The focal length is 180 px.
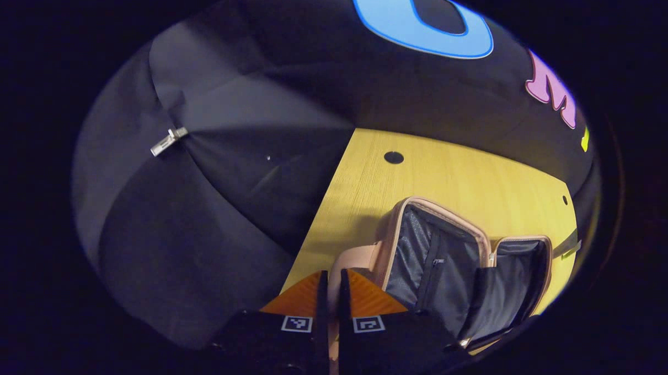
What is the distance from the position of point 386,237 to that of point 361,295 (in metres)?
0.08

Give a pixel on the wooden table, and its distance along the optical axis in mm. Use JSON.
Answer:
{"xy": [450, 177], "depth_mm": 349}

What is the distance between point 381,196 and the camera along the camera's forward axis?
0.33 metres

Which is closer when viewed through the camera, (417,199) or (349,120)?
(417,199)

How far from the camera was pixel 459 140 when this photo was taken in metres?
0.41

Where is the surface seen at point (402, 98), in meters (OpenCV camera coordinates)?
(0.169, -0.253, 0.363)

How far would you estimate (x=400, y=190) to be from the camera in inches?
13.31

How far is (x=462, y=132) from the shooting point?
38.0 cm

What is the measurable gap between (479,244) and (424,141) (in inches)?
13.88

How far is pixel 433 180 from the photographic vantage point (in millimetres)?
347

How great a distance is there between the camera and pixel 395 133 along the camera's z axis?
47.7 centimetres

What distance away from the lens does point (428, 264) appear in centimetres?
20.3

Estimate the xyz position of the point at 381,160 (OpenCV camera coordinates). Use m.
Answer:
(0.114, -0.073, 0.403)

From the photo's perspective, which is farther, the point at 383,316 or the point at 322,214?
the point at 322,214

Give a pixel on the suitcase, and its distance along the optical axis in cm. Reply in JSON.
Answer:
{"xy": [450, 265], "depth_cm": 19.5}

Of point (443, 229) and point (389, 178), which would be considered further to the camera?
point (389, 178)

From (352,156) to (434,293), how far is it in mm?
370

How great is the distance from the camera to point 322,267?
25.0 centimetres

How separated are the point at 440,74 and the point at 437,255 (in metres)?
0.41
